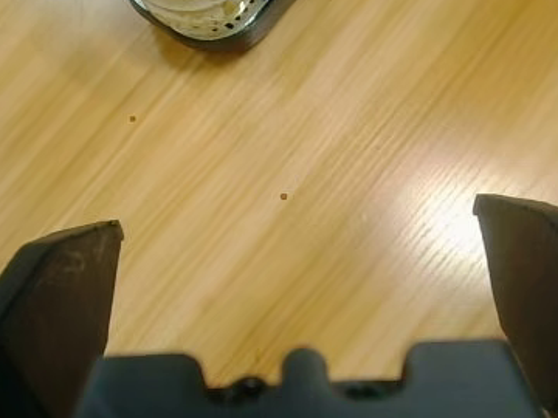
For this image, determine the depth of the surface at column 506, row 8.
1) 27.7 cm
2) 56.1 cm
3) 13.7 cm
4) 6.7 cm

1

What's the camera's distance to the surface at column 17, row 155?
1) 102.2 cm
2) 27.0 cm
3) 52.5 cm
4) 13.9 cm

2

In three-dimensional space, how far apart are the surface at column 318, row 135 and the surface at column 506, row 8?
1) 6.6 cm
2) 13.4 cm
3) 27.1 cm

2

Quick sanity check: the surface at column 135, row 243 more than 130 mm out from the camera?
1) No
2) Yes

2

